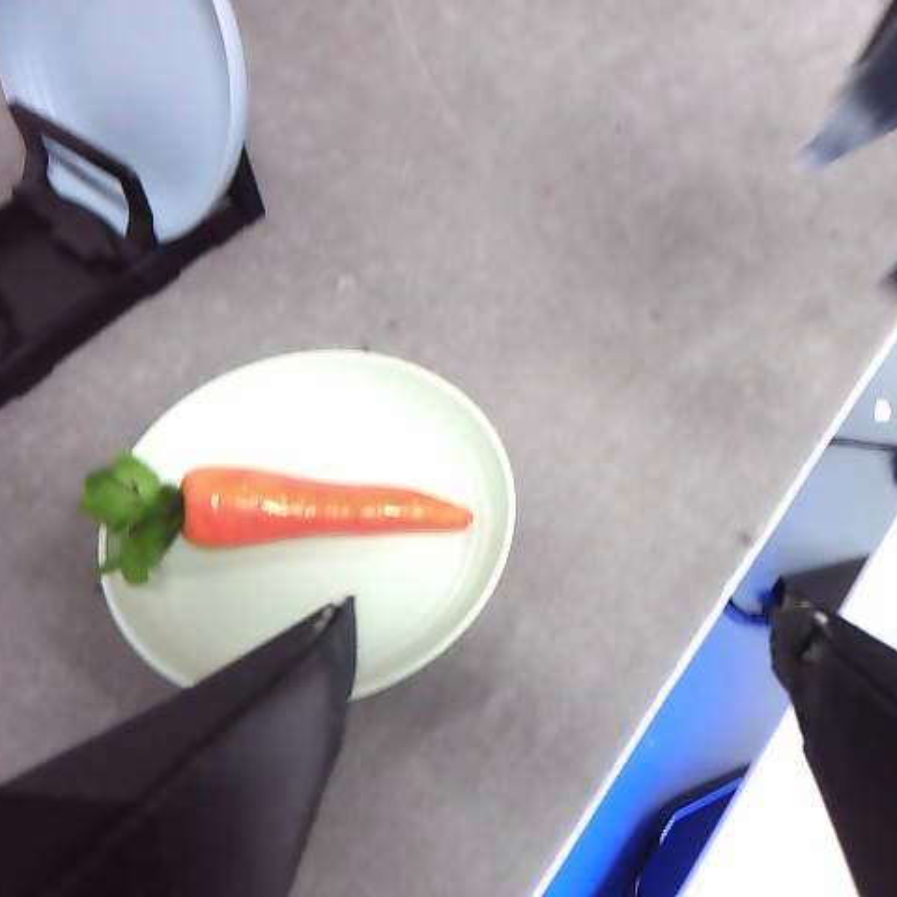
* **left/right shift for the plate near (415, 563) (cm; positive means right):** -8
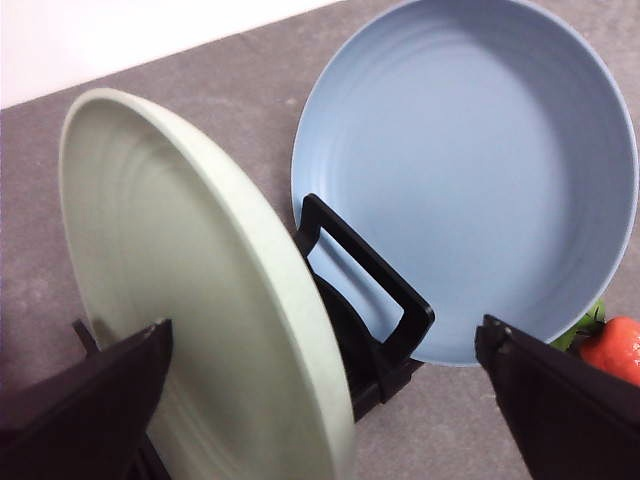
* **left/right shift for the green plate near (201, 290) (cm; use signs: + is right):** -5
